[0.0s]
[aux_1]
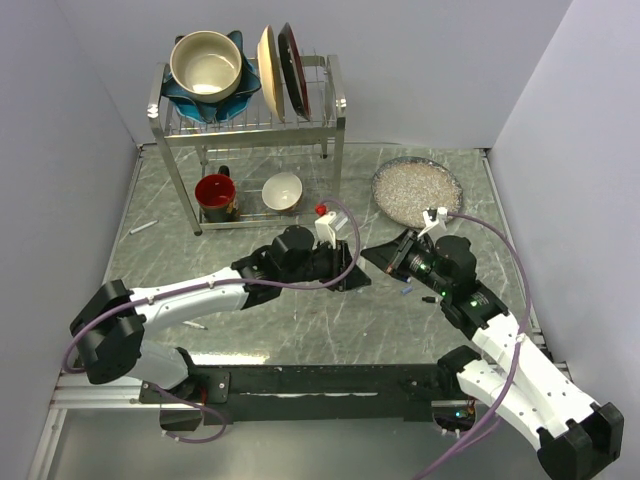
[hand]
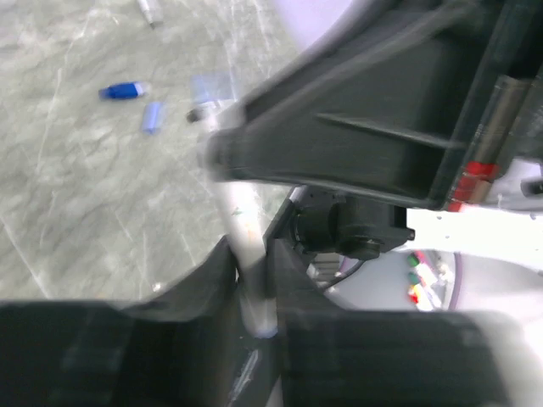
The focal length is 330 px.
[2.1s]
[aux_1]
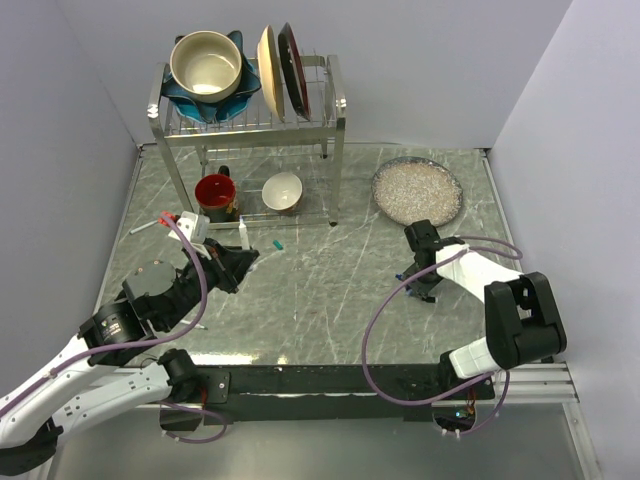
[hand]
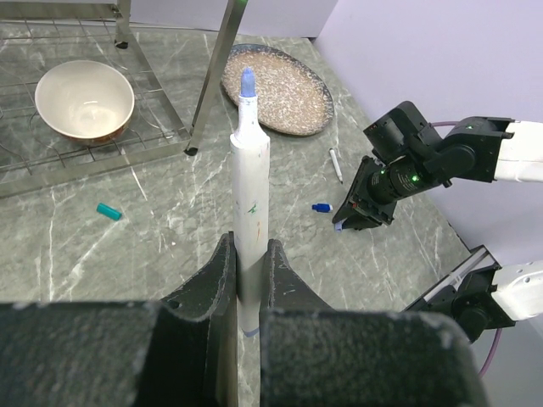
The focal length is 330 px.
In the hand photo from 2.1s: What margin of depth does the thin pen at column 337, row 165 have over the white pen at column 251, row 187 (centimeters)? 58 centimeters.
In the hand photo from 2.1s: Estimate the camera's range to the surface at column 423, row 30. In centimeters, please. 73 centimeters.
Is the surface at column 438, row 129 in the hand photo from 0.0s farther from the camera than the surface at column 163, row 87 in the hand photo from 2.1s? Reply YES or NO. NO.
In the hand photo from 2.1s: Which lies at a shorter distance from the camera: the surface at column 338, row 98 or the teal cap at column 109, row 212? The teal cap at column 109, row 212.
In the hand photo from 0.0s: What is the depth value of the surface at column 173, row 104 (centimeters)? 35 centimeters.
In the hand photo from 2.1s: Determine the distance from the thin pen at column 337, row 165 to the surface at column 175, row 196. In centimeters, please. 34 centimeters.
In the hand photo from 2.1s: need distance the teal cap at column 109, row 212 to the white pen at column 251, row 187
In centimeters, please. 40 centimeters.
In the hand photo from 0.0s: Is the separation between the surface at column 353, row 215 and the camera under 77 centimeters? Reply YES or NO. YES.
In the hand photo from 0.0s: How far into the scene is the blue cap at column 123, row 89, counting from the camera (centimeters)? 31 centimeters.
